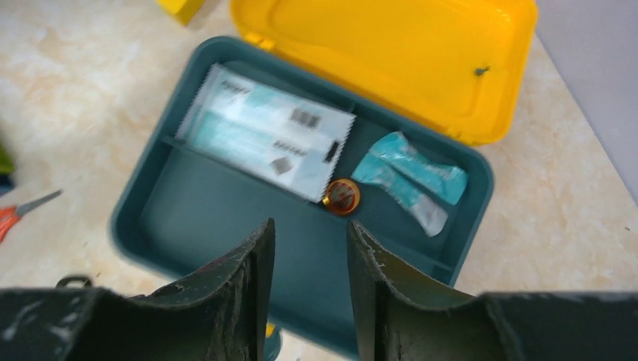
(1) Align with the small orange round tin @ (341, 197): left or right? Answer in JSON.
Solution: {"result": "right"}
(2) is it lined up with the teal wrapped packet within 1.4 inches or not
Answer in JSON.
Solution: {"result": false}
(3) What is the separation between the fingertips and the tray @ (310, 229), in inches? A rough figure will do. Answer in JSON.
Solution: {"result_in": 3}
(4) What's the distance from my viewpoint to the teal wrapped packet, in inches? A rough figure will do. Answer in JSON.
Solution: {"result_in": 9}
